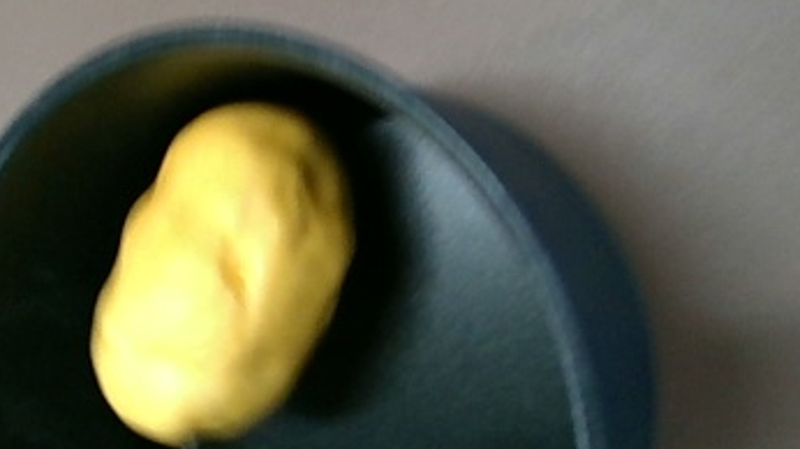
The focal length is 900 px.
Prompt: Tell me the width of the potato in the real world. I need it in millimeters.
Response: 61mm.

Prompt: What distance is the potato from the camera at, in millimeters?
Response: 223mm.

Prompt: longest dimension the potato
I need it in millimeters.
Response: 94mm.

Prompt: Could you estimate how far the pot is from the camera, in millimeters?
Response: 243mm.

